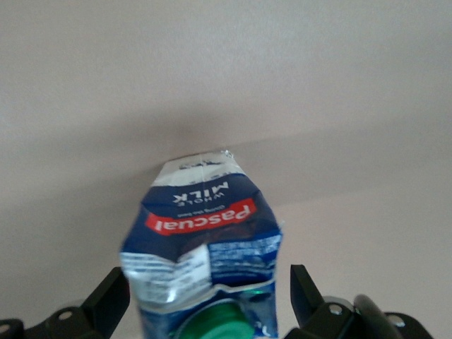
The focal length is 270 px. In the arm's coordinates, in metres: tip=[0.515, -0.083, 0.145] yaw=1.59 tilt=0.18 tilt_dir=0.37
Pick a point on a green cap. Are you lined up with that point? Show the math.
Green cap: at (222, 320)
Where the gripper would land: (208, 189)
Error right in the image ~ 0.004 m
Error up in the image ~ 0.011 m, ignoring height (the point only appears below the landing spot because of the viewpoint)
Image right, in the arm's axes = (cos(yaw), sin(yaw)) = (cos(1.59), sin(1.59)) = (-0.019, 1.000)
Image up, in the arm's axes = (-sin(yaw), cos(yaw)) = (-1.000, -0.019)
Move = error right * image right + error up * image up = 0.004 * (-0.019, 1.000) + 0.011 * (-1.000, -0.019) = (-0.011, 0.004) m
Goal = tip + move = (0.515, -0.083) + (-0.011, 0.004) = (0.504, -0.079) m
Length of the move = sqrt((-0.011)**2 + 0.004**2) = 0.012 m
Lined up (within 0.02 m)? 0.012 < 0.02, so yes
